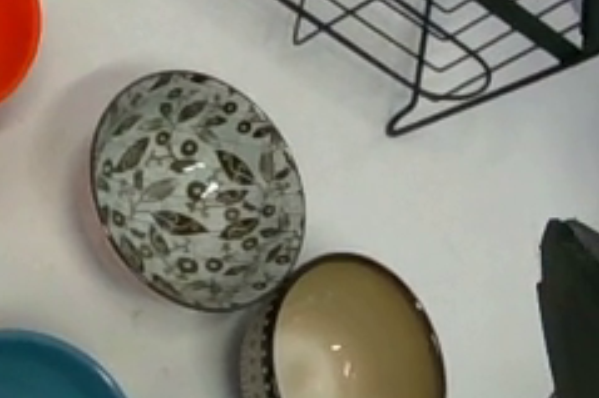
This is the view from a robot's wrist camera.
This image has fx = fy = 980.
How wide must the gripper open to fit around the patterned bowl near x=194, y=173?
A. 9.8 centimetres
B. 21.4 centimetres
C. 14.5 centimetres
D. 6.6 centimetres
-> A. 9.8 centimetres
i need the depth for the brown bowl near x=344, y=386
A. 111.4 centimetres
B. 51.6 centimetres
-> B. 51.6 centimetres
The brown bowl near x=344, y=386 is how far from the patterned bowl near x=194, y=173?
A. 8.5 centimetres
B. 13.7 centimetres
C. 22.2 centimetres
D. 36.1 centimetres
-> B. 13.7 centimetres
